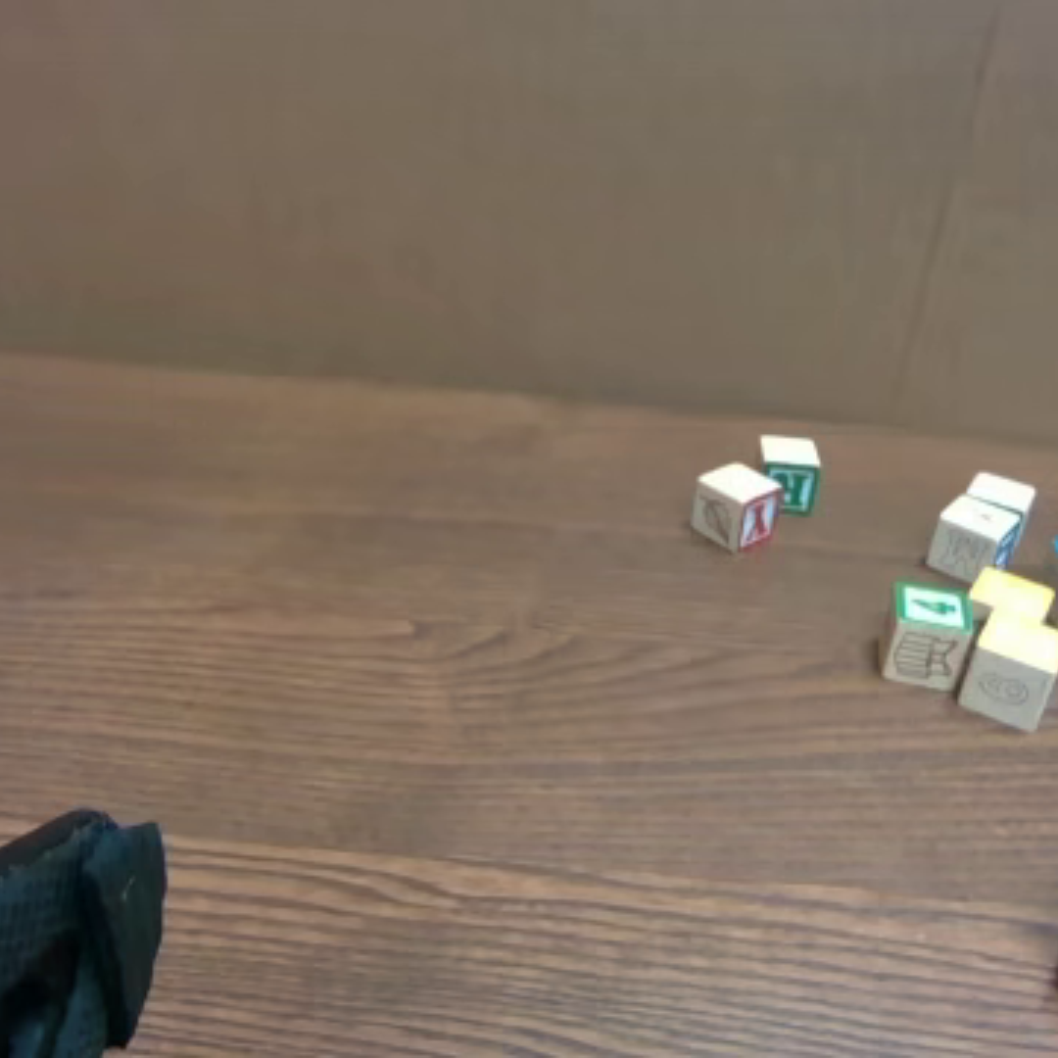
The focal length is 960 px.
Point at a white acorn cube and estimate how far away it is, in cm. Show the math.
Location: (736, 495)
Edge pixels: (694, 501), (778, 515)
Size in pixels = √((778 − 694)² + (515 − 501)²) = 85 px
True size ≈ 4.2 cm
Distance = focal length × true size / size in pixels = 960 × 4.2 / 85 = 47.4 cm
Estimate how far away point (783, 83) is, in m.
0.53
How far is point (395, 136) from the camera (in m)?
0.56
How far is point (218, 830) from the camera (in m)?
0.30
